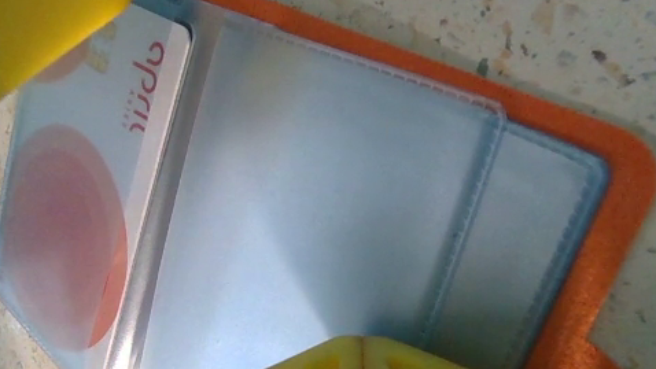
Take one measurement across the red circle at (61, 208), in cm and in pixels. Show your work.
Physical span: about 5.6 cm
Edge pixels: (61, 126), (61, 349)
Apparent span = 349 - 126 = 223 px
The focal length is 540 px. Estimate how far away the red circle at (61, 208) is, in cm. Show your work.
Distance from the camera = focal length * physical span / apparent span = 540 * 5.6 / 223 = 13.6 cm
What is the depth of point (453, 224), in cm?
8.5
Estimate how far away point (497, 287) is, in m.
0.082
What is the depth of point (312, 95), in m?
0.097
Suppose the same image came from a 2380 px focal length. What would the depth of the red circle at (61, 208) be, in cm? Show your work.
Distance from the camera = focal length * physical span / apparent span = 2380 * 5.6 / 223 = 59.8 cm
